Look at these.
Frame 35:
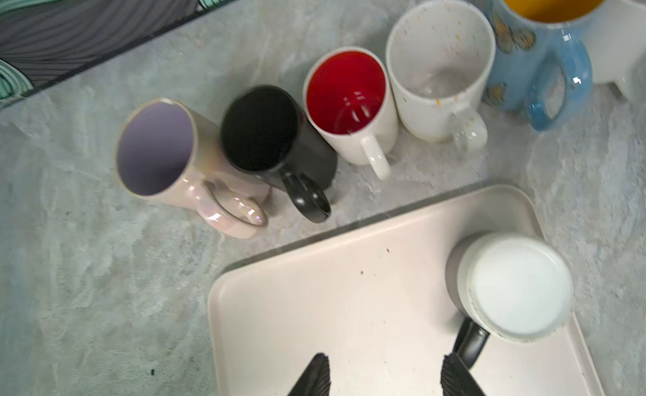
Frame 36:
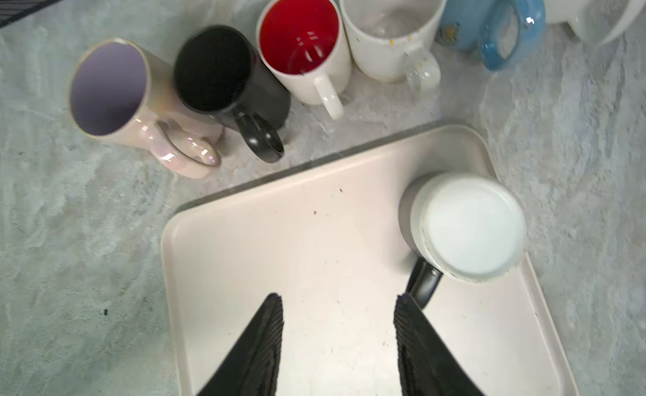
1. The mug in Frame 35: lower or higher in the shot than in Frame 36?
lower
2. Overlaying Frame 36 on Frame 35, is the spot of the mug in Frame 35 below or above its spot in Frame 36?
below
